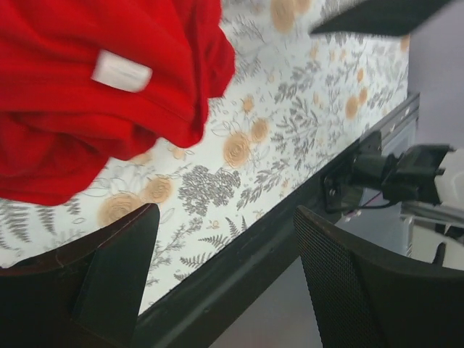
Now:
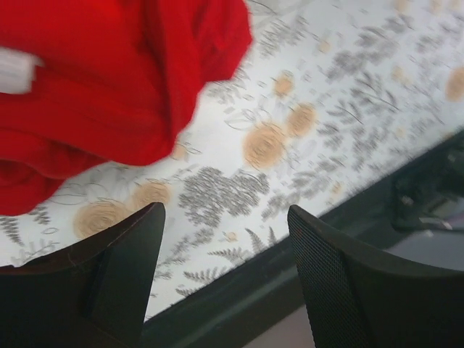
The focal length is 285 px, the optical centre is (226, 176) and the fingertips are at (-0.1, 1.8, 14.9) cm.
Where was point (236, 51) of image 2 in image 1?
[226, 78]
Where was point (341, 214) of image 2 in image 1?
[290, 204]
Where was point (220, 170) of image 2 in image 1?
[207, 167]
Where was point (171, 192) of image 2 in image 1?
[173, 186]
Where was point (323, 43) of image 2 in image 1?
[271, 76]
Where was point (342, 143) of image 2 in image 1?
[287, 148]
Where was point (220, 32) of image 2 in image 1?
[218, 65]
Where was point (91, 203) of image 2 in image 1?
[113, 195]
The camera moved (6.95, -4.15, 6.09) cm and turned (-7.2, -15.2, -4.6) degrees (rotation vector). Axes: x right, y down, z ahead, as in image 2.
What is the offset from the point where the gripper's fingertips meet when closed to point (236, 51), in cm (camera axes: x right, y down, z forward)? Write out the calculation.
In image 1: (226, 78)
Lens distortion: small
Without the rotation = (226, 78) rotated by (7.2, 15.2, 4.6) degrees = (316, 34)
Disparity in x = 316 - 236 = 80 px
Pixels from centre = 316 - 226 = 90 px
Depth = (focal length · move right - pixels from centre · move ahead) / disparity = (285 · 6.95 - 90 · 6.09) / 80 = (1980.75 - 548.1) / 80 = 1432.65 / 80 = 17.9 cm
Right of the camera = (x - centre x) · depth / focal length = (236 - 226) · 17.9 / 285 = 0.6 cm
Down from the camera = (y - centre y) · depth / focal length = (51 - 176) · 17.9 / 285 = -7.9 cm
From the fingertips = (right, down, depth) - fingertips = (0.6, -7.9, 17.9) - (-0.1, 1.8, 14.9) = (0.7, -9.7, 3.0) cm
Is that point where the fingertips would close? no
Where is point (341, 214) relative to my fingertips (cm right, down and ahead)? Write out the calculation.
In image 1: (290, 204)
Lens distortion: small
Without the rotation = (290, 204) rotated by (7.2, 15.2, 4.6) degrees = (375, 178)
Disparity in y = 178 - 214 = -36 px
Pixels from centre = 178 - 176 = 2 px
Depth = (focal length · move down - pixels from centre · move ahead) / disparity = (285 · (-4.15) - 2 · 6.09) / (-36) = (-1182.75 - 12.18) / (-36) = -1194.93 / (-36) = 33.2 cm
Right of the camera = (x - centre x) · depth / focal length = (341 - 226) · 33.2 / 285 = 13.4 cm
Down from the camera = (y - centre y) · depth / focal length = (214 - 176) · 33.2 / 285 = 4.4 cm
From the fingertips = (right, down, depth) - fingertips = (13.4, 4.4, 33.2) - (-0.1, 1.8, 14.9) = (13.5, 2.6, 18.3) cm
Is that point where the fingertips would close? no
